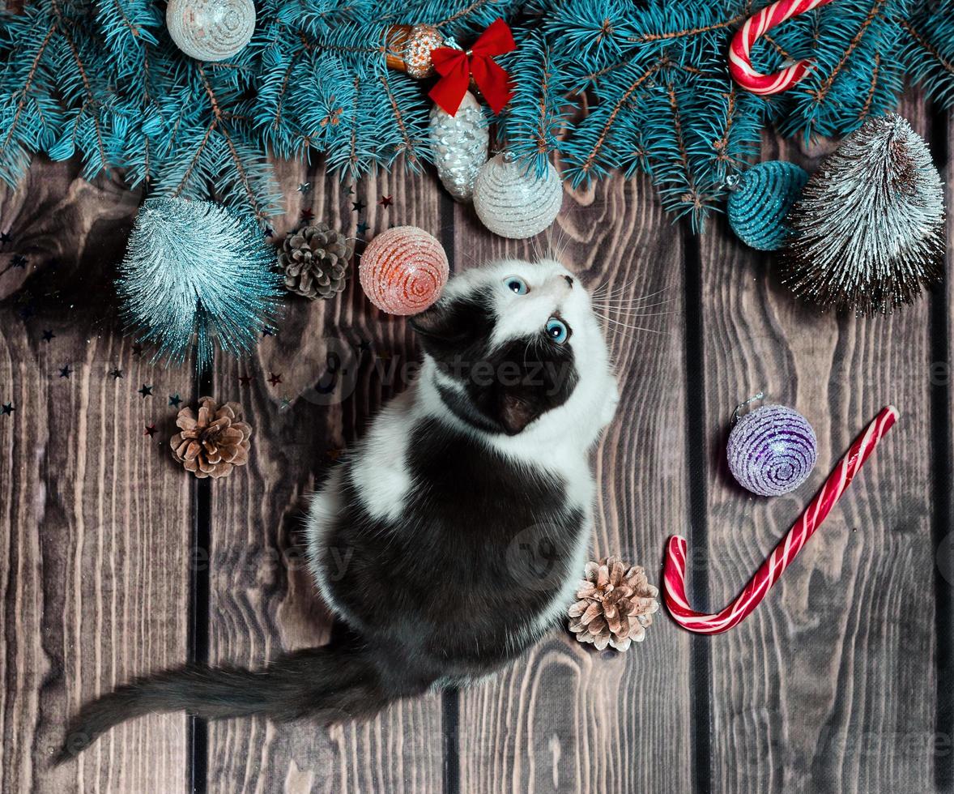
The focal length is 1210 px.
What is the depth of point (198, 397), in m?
0.67
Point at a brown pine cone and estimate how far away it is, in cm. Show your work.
Location: (612, 605)
Edges: (594, 644), (633, 566)
Size in the image = √((633 - 594)² + (644 - 566)²) = 87 px
Actual size ≈ 4.8 cm
Distance = focal length · actual size / size in the image = 1210 · 4.8 / 87 = 66.8 cm
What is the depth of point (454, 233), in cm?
67.3
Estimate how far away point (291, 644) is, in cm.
66.7
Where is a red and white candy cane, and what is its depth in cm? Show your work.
Location: (780, 551)
Edges: (679, 623), (896, 419)
Size in the image = √((896 - 679)² + (623 - 419)²) = 298 px
Actual size ≈ 16.4 cm
Distance = focal length · actual size / size in the image = 1210 · 16.4 / 298 = 66.6 cm
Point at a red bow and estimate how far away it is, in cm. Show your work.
Location: (476, 68)
Edges: (435, 101), (513, 38)
Size in the image = √((513 - 435)² + (101 - 38)²) = 100 px
Actual size ≈ 5.1 cm
Distance = focal length · actual size / size in the image = 1210 · 5.1 / 100 = 61.7 cm
